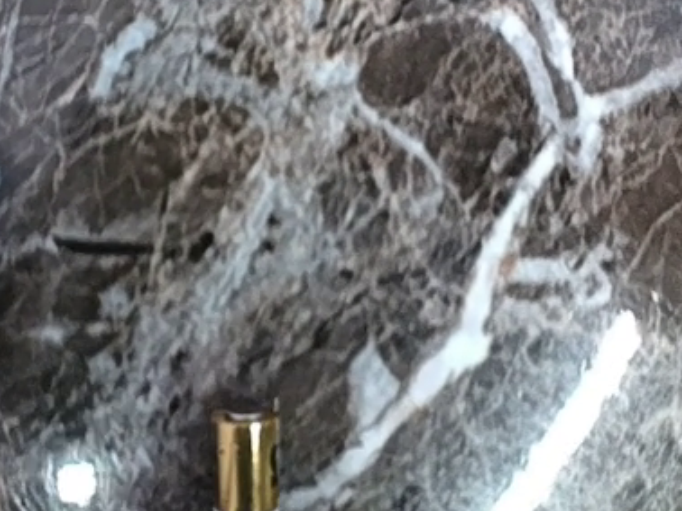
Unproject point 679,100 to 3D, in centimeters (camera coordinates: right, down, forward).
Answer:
(6.7, -2.9, 10.6)

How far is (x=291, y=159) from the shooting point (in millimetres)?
97

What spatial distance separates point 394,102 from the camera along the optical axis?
99 mm

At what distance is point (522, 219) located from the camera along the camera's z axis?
0.335 ft

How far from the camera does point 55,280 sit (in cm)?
9.3

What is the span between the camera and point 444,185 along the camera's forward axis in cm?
10.0

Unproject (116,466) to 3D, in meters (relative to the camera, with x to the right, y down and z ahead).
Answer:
(-0.036, 0.036, 0.095)

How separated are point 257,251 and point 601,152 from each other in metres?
0.063

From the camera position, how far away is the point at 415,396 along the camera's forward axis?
0.330 ft

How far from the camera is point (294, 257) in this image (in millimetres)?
97

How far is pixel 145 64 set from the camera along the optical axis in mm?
94

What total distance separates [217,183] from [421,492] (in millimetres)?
62

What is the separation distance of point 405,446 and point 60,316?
6.1cm

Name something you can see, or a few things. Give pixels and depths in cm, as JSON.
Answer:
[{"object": "battery", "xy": [248, 479], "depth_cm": 8.8}]

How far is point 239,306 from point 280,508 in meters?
0.035
